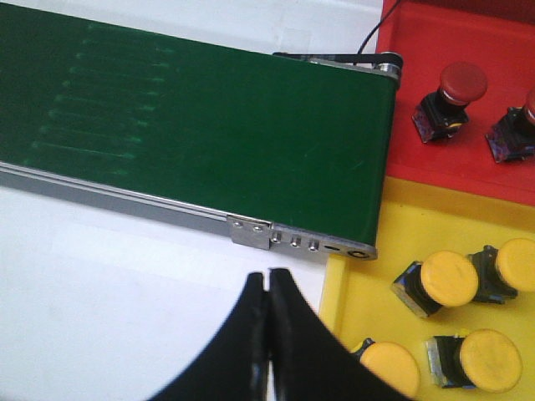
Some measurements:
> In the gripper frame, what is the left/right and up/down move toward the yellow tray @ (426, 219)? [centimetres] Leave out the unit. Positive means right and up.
(14.2, -8.4)
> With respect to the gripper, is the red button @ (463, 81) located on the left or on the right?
right
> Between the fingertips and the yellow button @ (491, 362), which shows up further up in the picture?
the fingertips
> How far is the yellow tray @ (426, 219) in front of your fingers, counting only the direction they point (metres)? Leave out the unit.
0.245
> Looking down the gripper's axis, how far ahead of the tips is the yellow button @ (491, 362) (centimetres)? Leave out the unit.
11.0
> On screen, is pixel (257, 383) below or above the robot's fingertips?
below
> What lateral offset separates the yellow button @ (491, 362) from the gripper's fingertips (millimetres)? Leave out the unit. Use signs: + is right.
139
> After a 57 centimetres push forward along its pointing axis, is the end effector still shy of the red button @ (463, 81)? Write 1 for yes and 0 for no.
0
